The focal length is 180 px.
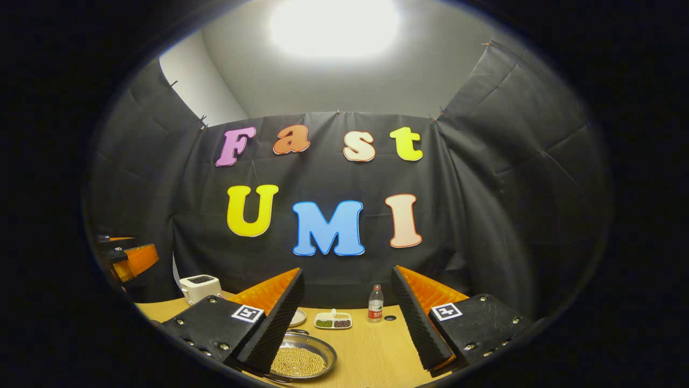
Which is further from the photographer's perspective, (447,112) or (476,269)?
(447,112)

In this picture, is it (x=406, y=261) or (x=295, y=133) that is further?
(x=295, y=133)

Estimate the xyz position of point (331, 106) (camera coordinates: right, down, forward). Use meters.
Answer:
(-0.242, -1.780, 2.588)

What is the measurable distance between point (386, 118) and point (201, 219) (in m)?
1.48

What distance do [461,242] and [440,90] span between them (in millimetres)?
2564

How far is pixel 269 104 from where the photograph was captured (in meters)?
2.48

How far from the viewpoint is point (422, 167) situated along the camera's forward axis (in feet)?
3.17

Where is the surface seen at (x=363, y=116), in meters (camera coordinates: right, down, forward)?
(0.128, -0.674, 1.119)

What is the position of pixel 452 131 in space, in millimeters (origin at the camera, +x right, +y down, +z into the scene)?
(745, -521, 944)

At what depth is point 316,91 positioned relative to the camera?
2.26 meters

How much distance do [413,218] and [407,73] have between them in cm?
234.5

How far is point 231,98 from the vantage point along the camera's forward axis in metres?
2.06

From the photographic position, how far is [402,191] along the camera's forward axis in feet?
2.98

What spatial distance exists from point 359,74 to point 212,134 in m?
2.11

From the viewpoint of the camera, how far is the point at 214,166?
0.91 metres

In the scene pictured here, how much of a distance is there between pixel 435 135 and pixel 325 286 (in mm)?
1294

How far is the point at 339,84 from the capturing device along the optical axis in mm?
2104

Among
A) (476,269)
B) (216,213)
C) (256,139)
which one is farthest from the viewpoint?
(256,139)

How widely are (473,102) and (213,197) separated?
1.81 metres

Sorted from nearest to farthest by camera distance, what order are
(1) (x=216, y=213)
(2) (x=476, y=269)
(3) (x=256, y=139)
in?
(2) (x=476, y=269), (1) (x=216, y=213), (3) (x=256, y=139)

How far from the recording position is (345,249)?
79.6 cm

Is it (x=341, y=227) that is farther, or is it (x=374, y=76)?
(x=374, y=76)

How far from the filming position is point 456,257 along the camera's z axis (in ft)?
2.35
